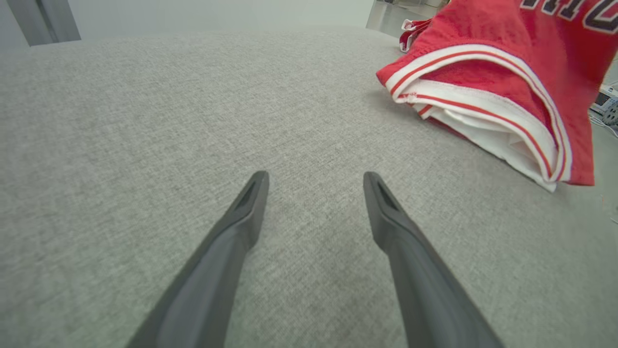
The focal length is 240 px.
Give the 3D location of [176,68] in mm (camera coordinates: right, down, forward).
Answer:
(-102, -74, 176)

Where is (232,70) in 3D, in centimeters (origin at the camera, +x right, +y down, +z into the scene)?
(-6.3, -7.7, 18.9)

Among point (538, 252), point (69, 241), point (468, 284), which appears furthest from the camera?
point (538, 252)

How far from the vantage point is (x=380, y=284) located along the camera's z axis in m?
0.092

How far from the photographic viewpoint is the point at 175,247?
0.085 meters

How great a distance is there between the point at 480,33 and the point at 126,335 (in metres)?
0.272

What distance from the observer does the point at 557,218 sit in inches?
6.42

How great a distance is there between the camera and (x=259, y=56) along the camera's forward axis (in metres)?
0.219

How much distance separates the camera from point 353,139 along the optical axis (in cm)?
15.3

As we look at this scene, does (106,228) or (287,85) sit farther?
(287,85)

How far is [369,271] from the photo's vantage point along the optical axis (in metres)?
0.095

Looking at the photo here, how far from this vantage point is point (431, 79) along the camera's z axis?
7.51 inches

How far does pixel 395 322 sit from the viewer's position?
0.085 metres

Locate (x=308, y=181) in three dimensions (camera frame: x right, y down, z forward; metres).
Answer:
(-0.001, 0.008, 0.120)

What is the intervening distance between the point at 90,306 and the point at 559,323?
0.197m

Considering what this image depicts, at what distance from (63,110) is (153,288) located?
0.392 feet

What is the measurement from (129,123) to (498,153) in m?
0.265

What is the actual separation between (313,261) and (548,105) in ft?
0.708

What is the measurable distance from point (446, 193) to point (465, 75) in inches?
4.24

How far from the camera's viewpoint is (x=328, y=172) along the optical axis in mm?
127

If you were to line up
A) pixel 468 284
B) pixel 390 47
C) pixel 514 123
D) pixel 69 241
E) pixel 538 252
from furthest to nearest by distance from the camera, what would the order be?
1. pixel 390 47
2. pixel 514 123
3. pixel 538 252
4. pixel 468 284
5. pixel 69 241

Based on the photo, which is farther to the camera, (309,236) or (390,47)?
(390,47)

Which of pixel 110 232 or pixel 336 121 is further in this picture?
pixel 336 121
